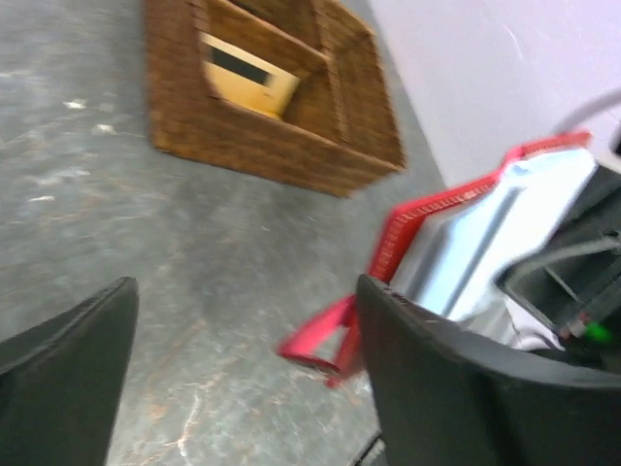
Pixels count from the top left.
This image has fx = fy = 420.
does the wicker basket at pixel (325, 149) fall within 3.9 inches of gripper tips No.
